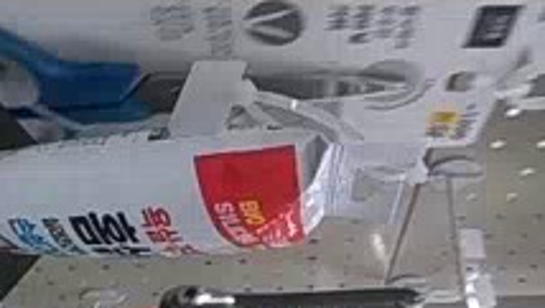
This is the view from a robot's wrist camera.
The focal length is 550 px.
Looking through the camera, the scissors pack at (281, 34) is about 16.5 cm away.
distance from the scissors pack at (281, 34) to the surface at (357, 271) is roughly 34.7 cm
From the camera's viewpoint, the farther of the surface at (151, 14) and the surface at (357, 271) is the surface at (357, 271).
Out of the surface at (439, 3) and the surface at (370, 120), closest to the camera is the surface at (439, 3).
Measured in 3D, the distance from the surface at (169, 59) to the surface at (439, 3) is 8.0 cm.
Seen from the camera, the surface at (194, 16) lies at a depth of 16.1 cm.
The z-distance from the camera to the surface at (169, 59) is 17.4 cm.
